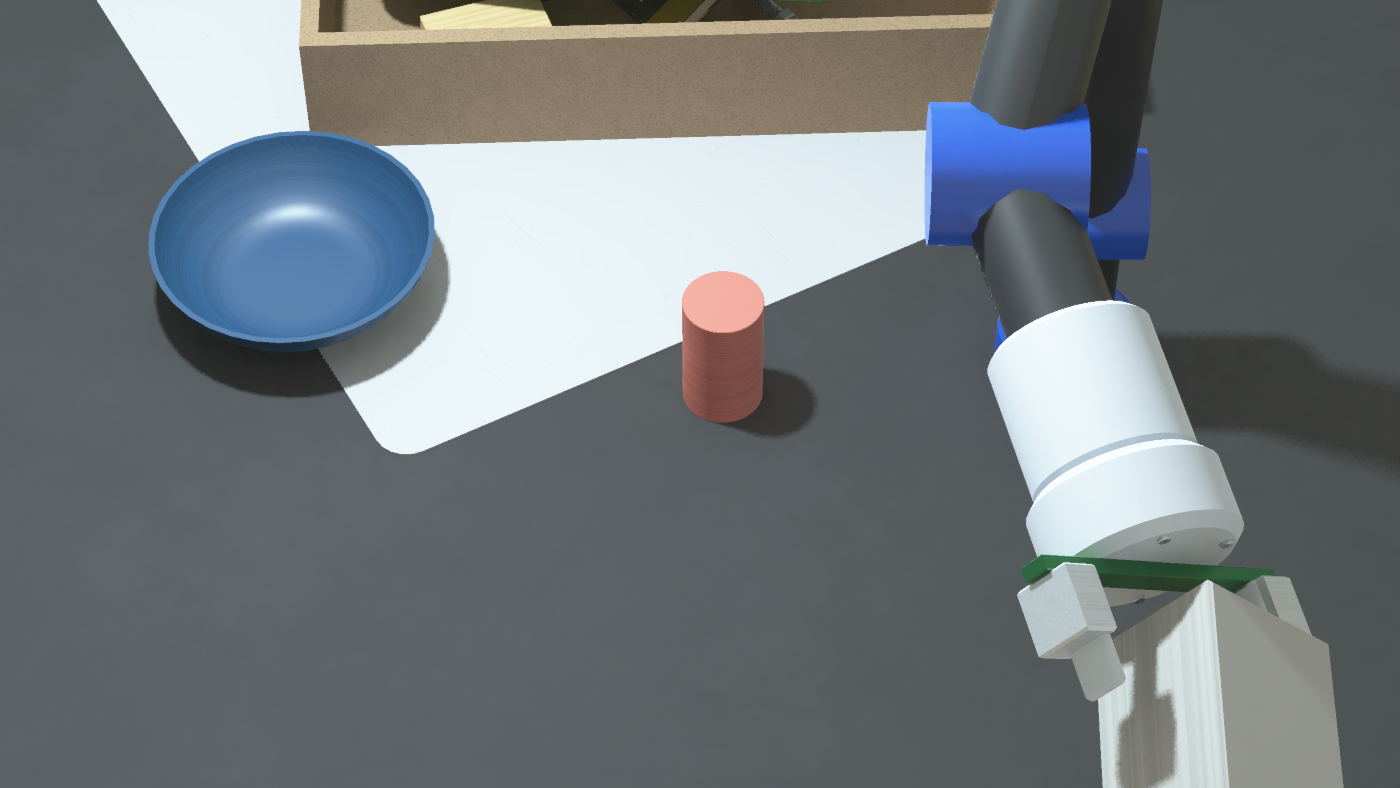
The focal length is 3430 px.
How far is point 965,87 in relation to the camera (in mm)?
1794

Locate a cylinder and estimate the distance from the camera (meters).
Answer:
(722, 346), 1.648 meters

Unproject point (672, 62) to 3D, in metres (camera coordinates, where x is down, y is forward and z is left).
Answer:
(-0.171, 1.772, 0.014)

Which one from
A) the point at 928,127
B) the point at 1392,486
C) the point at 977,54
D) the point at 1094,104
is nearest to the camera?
the point at 928,127

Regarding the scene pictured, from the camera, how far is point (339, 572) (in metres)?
1.635

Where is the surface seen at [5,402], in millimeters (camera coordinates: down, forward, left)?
(4, 1702, 344)

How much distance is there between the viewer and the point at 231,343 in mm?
1726

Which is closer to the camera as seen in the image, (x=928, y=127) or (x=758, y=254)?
(x=928, y=127)

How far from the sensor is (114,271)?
1.757 metres

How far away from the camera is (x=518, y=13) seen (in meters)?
1.828

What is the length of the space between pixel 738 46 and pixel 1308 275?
0.314 m

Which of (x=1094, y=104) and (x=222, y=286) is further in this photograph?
(x=222, y=286)

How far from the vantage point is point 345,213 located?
1.770 m

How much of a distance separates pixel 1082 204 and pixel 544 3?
68.5 centimetres

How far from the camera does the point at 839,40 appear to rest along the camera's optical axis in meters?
1.764

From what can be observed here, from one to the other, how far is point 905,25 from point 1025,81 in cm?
52.0

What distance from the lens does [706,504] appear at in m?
1.661

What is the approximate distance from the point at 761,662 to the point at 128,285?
39.7 centimetres
